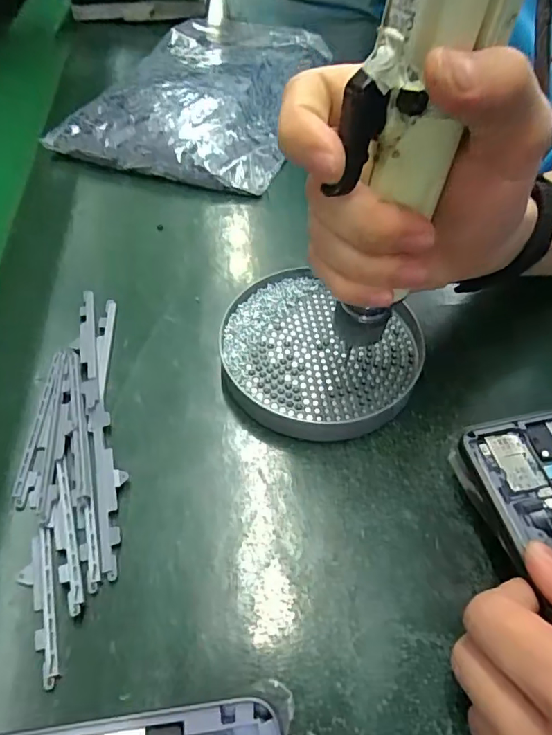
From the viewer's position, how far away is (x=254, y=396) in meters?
0.276

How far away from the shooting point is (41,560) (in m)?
0.226

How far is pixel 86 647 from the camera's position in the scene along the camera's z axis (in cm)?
20.8

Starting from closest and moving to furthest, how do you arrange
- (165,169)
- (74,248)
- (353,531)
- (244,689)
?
1. (244,689)
2. (353,531)
3. (74,248)
4. (165,169)

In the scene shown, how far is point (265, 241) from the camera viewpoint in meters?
0.363

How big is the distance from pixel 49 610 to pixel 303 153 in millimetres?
210

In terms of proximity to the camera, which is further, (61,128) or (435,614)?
(61,128)

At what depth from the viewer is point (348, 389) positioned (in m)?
0.279

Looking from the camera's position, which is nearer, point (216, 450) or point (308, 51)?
point (216, 450)

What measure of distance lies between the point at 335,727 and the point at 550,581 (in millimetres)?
99

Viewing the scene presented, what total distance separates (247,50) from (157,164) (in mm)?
184

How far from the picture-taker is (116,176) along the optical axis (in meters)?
0.410

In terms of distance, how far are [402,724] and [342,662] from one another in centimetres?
3.0

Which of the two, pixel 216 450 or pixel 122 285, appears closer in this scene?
pixel 216 450

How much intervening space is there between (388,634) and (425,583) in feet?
0.092

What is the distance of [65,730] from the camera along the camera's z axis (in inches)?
4.81

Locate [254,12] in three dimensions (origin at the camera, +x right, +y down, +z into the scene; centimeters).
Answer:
(-2.7, -43.9, 62.9)

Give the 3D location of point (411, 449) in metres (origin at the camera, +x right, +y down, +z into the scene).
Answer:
(0.071, 0.043, 0.265)

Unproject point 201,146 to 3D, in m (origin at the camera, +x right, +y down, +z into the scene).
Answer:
(-0.058, -0.173, 0.398)

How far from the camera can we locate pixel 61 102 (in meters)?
0.492

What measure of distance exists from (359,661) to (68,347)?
0.222m

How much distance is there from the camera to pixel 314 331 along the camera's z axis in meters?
0.306

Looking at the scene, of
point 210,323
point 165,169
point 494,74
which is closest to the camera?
point 494,74
